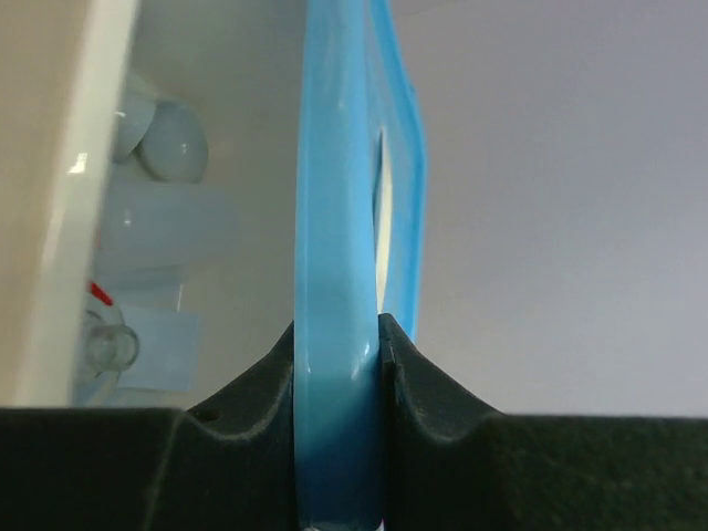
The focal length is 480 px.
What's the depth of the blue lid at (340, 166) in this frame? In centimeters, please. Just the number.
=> 11.9
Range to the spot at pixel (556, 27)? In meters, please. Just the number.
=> 0.544
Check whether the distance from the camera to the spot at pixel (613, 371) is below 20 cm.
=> No
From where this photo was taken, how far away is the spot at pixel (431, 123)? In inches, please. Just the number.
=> 23.3
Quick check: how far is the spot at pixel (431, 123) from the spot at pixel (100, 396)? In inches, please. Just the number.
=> 18.5
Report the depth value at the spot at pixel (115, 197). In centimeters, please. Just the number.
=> 29.5
